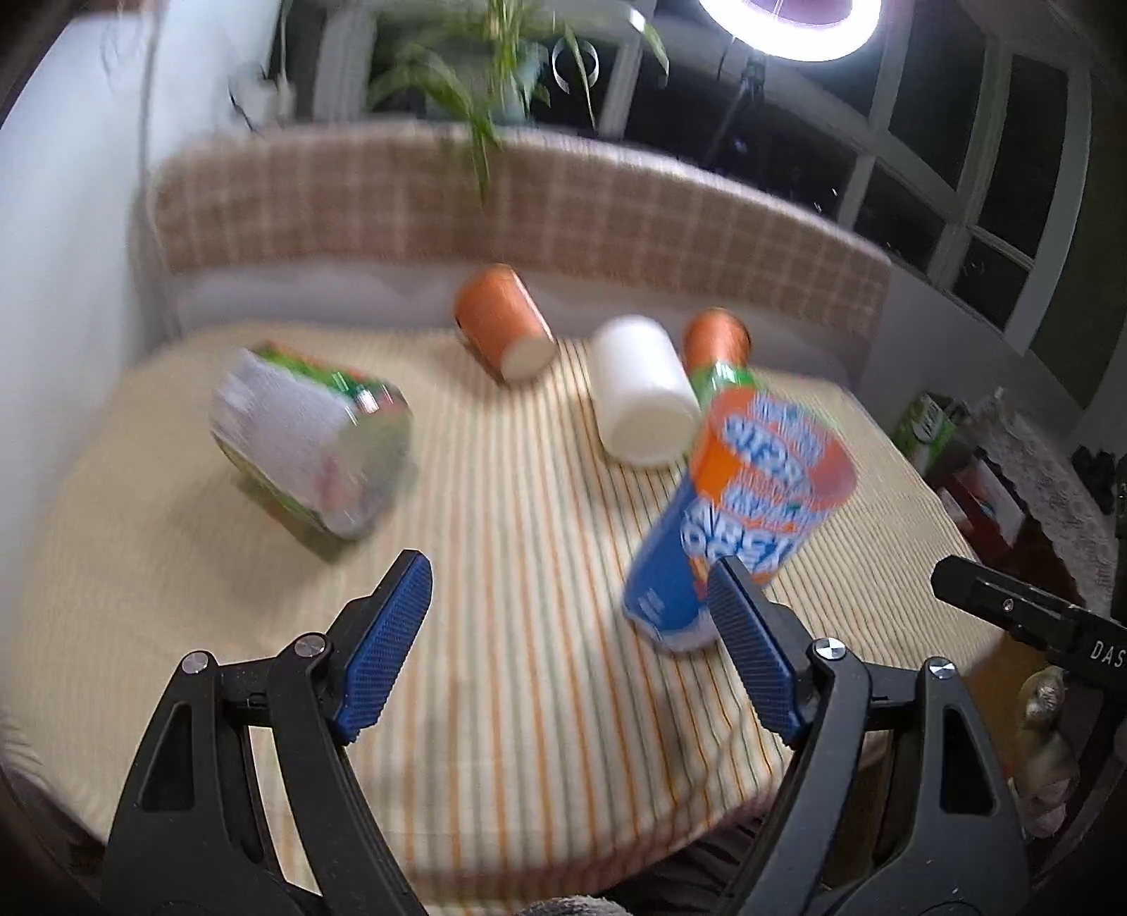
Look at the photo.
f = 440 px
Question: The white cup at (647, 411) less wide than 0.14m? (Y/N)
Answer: Y.

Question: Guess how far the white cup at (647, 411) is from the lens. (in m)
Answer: Roughly 0.270m.

